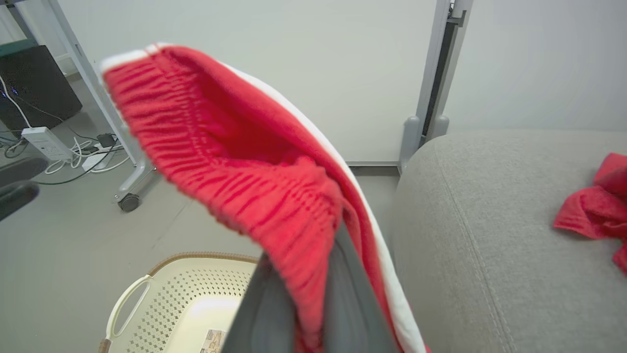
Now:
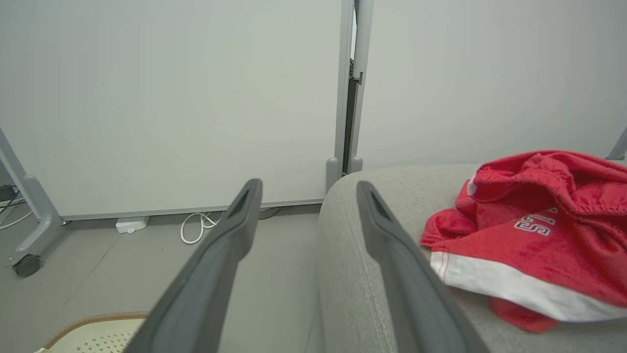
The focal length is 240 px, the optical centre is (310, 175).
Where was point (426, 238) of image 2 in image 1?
[565, 219]
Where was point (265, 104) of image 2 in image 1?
[343, 53]
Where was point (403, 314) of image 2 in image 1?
on the gripper
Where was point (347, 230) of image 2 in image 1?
[446, 199]
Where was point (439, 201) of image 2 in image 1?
[572, 175]
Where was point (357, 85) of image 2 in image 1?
[456, 27]
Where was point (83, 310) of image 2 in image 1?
[175, 244]
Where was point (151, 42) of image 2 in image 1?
out of view
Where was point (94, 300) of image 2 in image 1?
[183, 237]
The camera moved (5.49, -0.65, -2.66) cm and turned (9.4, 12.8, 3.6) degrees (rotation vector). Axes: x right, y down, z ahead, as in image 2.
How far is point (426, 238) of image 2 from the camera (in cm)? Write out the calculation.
In image 1: (565, 219)
Lens distortion: too large to triangulate
Depth by eye ≈ 28.6 cm
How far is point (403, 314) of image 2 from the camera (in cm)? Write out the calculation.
In image 1: it moves with the camera, so can't triangulate
Depth by eye ≈ 6.1 cm
